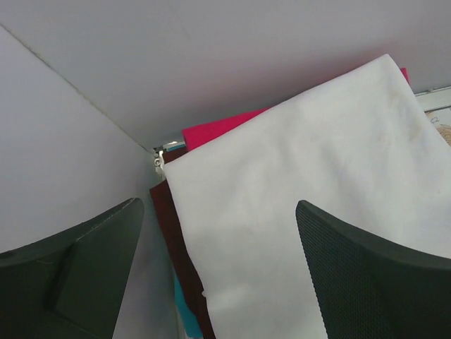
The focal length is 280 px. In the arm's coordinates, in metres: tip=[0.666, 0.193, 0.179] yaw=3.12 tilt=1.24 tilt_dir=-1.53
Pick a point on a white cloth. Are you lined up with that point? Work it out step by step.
White cloth: pixel (353, 147)
Going straight down, the gripper lands at: (235, 227)
Gap right in the picture ≈ 0.097 m
Gap up in the picture ≈ 0.061 m
Picture right, in the arm's axes = (cos(yaw), sin(yaw)) = (cos(3.12), sin(3.12)) = (-1.000, 0.022)
Picture up, in the arm's axes = (-sin(yaw), cos(yaw)) = (-0.022, -1.000)
Move = gap right × picture right + gap up × picture up = 0.097 × (-1.000, 0.022) + 0.061 × (-0.022, -1.000) = (-0.098, -0.059) m
New position = tip + move = (0.666, 0.193) + (-0.098, -0.059) = (0.568, 0.134) m
Length of the move = √((-0.098)² + (-0.059)²) = 0.114 m
Lined up (within 0.02 m)? 0.114 ≥ 0.02, so no
